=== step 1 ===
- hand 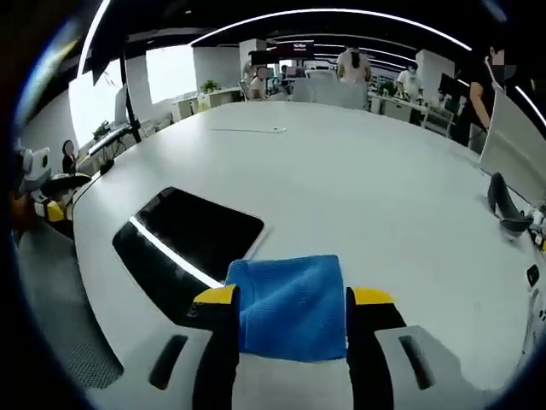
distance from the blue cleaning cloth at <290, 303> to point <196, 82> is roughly 588 centimetres
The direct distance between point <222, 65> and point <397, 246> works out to 639 centimetres.
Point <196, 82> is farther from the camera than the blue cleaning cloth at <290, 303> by 375 centimetres.
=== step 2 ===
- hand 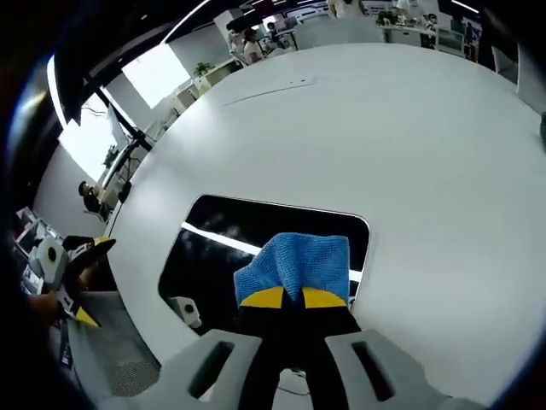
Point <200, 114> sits 54 centimetres from the camera.
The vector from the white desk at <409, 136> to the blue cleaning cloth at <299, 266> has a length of 20 centimetres.
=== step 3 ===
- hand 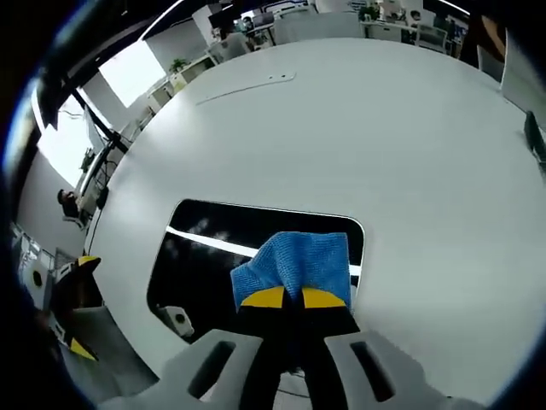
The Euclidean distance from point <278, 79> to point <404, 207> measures 38 centimetres.
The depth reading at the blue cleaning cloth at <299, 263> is 11 centimetres.
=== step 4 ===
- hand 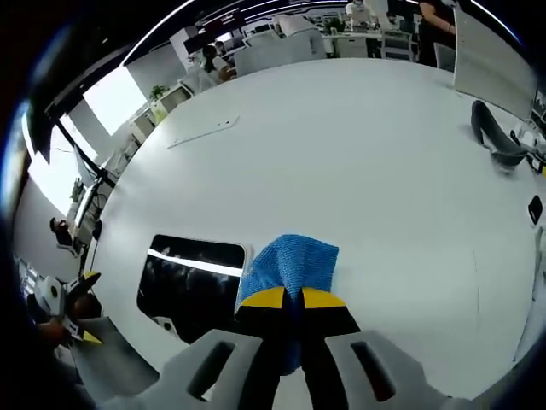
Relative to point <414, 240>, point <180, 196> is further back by 16 centimetres.
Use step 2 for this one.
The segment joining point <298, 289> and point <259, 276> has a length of 3 centimetres.
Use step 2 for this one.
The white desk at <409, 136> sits 17 centimetres from the camera.
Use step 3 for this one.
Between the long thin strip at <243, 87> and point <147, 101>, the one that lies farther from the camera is point <147, 101>.
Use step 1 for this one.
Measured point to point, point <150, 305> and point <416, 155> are 63 centimetres apart.
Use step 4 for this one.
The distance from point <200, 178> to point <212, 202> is 9 centimetres.
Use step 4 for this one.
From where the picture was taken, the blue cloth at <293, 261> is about 11 centimetres away.
